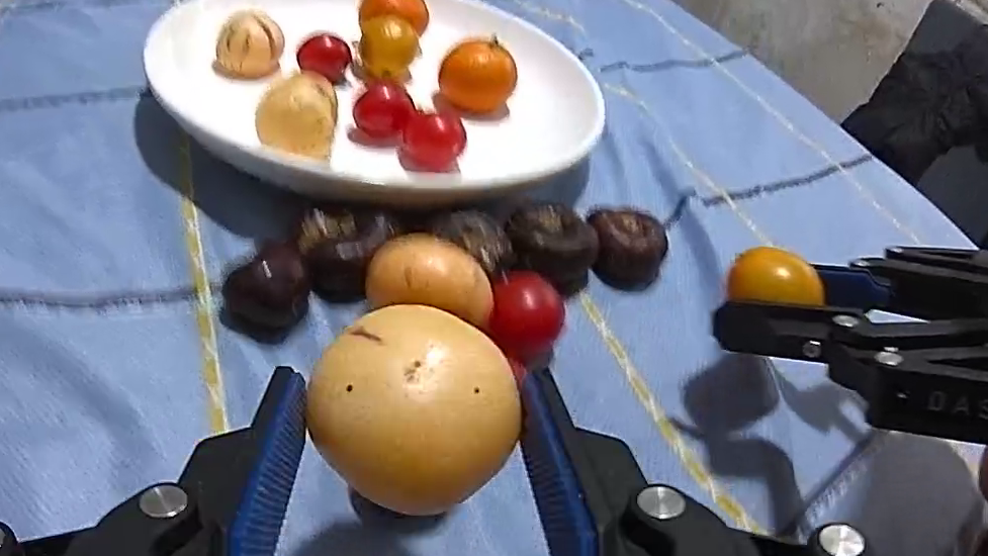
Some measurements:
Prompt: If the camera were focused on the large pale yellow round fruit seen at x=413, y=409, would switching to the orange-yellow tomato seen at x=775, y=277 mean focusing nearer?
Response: No

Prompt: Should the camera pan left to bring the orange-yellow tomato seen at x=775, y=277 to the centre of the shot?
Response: No

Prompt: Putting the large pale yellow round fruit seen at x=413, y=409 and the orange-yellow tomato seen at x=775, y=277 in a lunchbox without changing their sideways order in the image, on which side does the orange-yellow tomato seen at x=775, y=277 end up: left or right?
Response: Right

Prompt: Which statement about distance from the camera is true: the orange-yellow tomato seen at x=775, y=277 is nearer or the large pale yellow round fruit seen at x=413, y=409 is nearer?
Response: The large pale yellow round fruit is nearer

